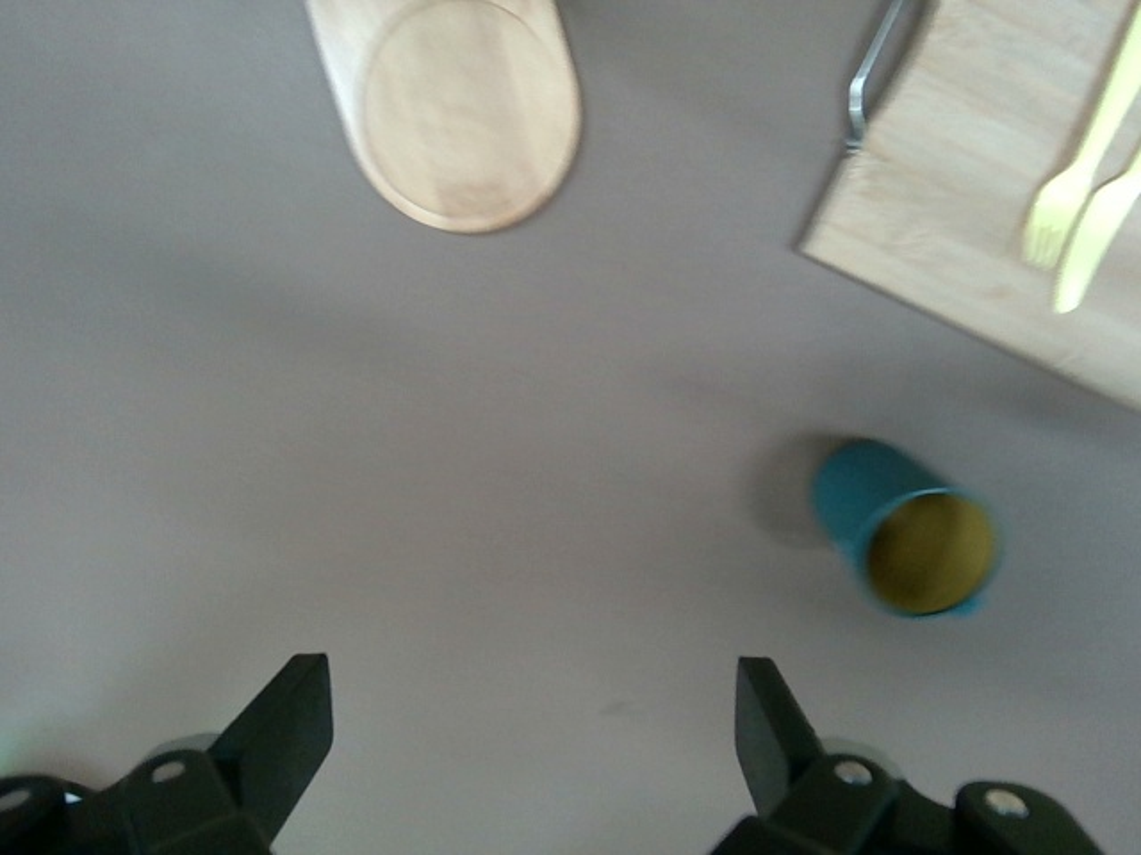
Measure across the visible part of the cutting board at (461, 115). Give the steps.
Real size ≈ 14.2 cm
Endpoints: (341, 115), (580, 115)
Apparent size = 580 - 341 = 239 px
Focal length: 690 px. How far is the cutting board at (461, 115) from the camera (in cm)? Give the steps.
Depth = focal length × real size / apparent size = 690 × 14.2 / 239 = 41.0 cm
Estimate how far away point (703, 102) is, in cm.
41.0
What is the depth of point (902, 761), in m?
0.548
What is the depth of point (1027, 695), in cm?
52.7
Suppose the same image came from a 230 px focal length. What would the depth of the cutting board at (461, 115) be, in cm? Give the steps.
Depth = focal length × real size / apparent size = 230 × 14.2 / 239 = 13.7 cm
